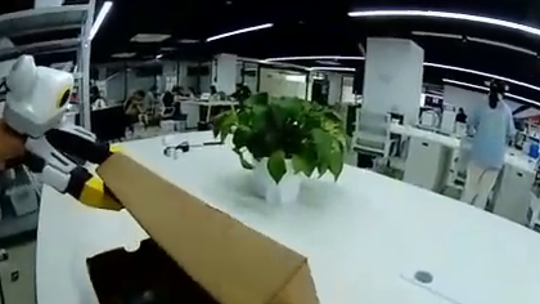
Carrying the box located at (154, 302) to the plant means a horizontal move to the right in the frame.
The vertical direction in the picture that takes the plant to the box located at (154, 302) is down.
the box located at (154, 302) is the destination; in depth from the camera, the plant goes closer
